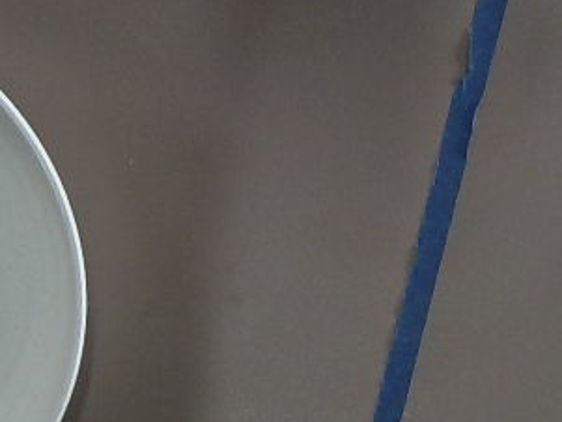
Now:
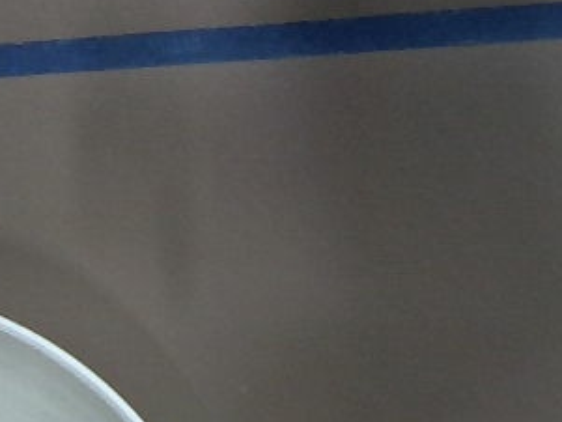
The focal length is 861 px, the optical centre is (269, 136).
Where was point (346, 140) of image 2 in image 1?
out of view
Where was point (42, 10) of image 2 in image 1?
out of view
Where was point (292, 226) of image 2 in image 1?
[204, 45]
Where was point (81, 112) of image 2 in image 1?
out of view
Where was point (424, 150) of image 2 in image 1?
[324, 13]
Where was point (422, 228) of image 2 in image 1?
[305, 74]
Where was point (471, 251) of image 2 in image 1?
[337, 101]
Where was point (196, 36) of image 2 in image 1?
out of view
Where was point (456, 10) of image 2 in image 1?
out of view
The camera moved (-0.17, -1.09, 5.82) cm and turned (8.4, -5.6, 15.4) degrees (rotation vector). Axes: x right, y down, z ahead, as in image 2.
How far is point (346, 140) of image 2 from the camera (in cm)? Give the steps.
In image 1: out of view, so can't triangulate
Depth by eye ≈ 24.7 cm
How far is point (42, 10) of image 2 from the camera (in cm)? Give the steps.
In image 1: out of view, so can't triangulate
Depth by eye ≈ 26.0 cm
